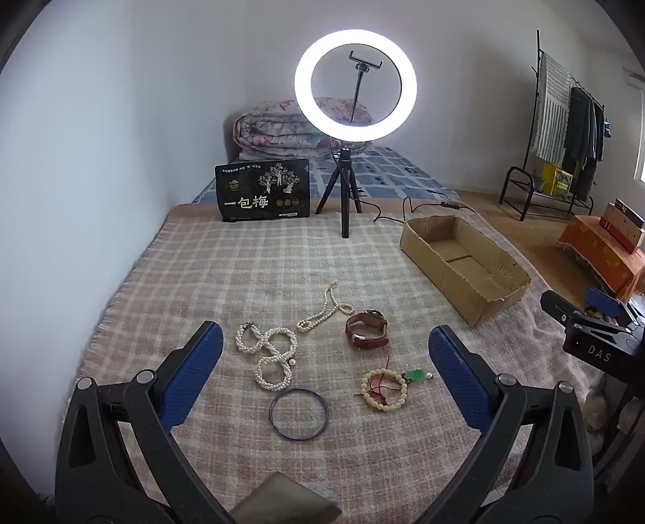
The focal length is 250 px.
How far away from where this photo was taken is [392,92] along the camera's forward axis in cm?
145.1

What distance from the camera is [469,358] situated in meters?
0.075

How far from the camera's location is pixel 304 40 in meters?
1.196

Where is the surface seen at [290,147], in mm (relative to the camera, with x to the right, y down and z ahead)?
(-170, -550, 1190)

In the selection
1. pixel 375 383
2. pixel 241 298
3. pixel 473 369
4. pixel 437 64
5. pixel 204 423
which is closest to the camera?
pixel 473 369

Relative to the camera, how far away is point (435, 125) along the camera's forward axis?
1595 mm

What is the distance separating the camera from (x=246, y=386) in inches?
10.64

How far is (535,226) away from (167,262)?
90.69 inches

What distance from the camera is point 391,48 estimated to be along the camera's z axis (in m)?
0.362

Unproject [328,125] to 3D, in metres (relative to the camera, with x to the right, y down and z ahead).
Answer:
(0.011, -0.273, 0.478)

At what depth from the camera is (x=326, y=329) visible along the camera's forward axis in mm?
353

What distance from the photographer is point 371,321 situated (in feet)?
1.164

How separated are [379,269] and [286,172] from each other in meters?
0.322

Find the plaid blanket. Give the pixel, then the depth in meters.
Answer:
[241,262], 0.470 meters

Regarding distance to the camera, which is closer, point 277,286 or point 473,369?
point 473,369

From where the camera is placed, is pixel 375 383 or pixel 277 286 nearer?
pixel 375 383

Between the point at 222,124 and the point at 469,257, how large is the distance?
1192mm

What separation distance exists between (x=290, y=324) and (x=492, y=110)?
228.6 cm
